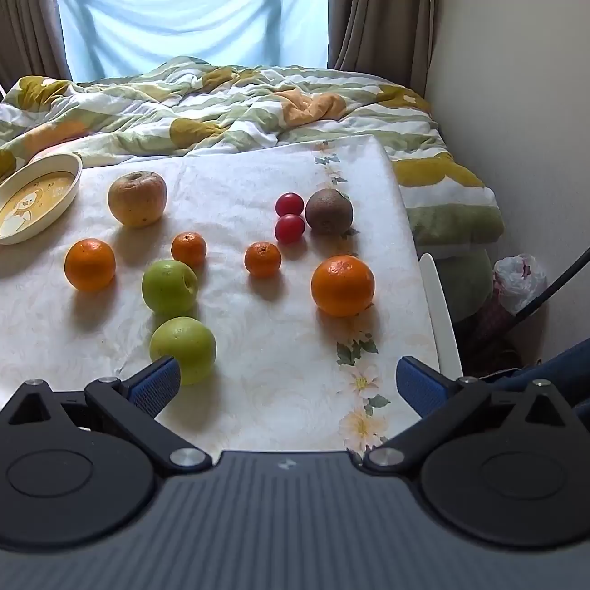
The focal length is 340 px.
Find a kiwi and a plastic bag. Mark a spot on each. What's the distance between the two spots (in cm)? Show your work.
Kiwi: pixel (327, 212), depth ≈ 33.9 cm
Plastic bag: pixel (519, 279), depth ≈ 64.0 cm
Difference in the image plane ≈ 49.8 cm
Depth difference = 64.0 − 33.9 = 30.1 cm
Total distance = √(difference in the image plane² + depth difference²) = √(49.8² + 30.1²) = 58.2 cm
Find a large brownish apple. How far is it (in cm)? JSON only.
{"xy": [139, 195], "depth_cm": 33.1}
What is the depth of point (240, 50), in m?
1.282
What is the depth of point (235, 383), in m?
0.263
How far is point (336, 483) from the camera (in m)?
0.050
